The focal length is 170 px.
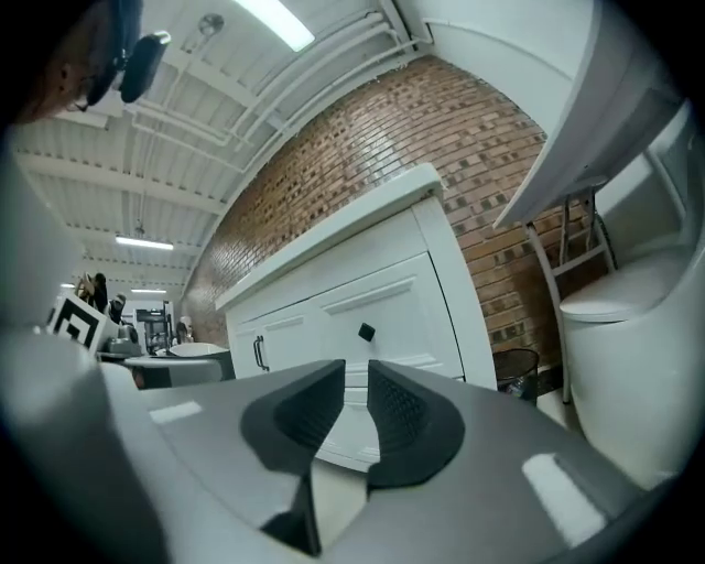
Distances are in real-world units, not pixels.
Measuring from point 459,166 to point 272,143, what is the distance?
1904 mm

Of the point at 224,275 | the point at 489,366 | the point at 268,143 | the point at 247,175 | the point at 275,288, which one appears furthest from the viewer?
the point at 224,275

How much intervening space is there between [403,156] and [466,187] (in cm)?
37.1

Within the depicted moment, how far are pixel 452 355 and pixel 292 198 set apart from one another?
141.6cm

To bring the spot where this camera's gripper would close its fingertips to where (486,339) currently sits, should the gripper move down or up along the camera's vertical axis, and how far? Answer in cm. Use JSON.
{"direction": "down", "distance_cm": 3.9}

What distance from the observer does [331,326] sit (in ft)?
1.191

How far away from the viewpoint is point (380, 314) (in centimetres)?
30.6

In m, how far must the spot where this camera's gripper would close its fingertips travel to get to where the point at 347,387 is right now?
0.286

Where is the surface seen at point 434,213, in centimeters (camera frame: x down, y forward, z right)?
(-11.6, 25.9, 13.8)

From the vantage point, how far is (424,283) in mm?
265

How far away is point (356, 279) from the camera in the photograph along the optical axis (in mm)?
339

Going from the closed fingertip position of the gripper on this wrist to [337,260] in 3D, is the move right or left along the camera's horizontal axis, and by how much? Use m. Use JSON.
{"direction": "left", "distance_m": 0.030}

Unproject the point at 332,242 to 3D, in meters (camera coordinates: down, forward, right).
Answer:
(-0.083, 0.360, -0.049)

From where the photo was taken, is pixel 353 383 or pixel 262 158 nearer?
pixel 353 383

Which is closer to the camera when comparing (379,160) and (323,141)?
(379,160)

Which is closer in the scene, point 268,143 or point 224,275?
point 268,143

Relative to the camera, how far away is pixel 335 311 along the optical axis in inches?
14.07

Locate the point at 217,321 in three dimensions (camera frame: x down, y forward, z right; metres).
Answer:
(0.665, 2.218, -2.223)

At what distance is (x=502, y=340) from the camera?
0.498 m

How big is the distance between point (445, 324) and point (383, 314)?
109 millimetres

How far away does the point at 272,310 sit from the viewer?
485mm

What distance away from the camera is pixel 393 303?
0.293 m

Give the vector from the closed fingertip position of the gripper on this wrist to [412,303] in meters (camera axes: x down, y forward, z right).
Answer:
(-0.013, 0.169, 0.107)

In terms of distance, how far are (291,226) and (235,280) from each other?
1197 millimetres

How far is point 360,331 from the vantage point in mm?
309

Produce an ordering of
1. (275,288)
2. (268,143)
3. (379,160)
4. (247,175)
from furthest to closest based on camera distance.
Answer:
(247,175), (268,143), (379,160), (275,288)

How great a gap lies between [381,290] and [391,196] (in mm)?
168
